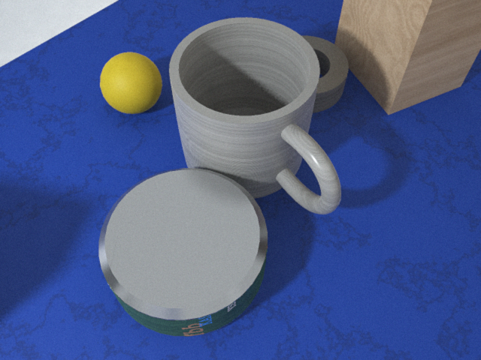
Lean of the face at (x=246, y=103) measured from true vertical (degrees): 3
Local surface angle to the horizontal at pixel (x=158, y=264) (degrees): 0
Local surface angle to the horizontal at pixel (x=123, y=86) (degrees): 50
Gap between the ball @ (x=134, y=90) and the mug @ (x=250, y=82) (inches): 1
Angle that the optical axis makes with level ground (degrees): 56
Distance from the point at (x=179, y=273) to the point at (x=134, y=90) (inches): 5
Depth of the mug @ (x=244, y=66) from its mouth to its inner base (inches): 3
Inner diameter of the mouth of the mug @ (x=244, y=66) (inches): 3
